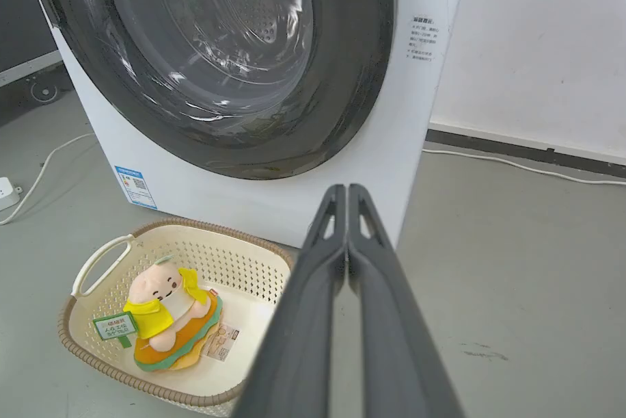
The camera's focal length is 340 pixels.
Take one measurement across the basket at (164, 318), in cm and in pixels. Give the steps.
Actual span: about 24.7 cm
Endpoints: (136, 388), (203, 223)
Span in the image = sqrt((203 - 136)^2 + (388 - 223)^2) = 178 px
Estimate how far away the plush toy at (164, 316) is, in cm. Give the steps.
Actual span: about 13.4 cm
Endpoints: (128, 295), (204, 341)
Span in the image = sqrt((204 - 128)^2 + (341 - 295)^2) = 89 px
Depth = focal length * actual span / span in the image = 340 * 13.4 / 89 = 51.2 cm
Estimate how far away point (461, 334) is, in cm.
59.5
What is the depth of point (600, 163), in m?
0.932
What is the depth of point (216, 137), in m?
0.505
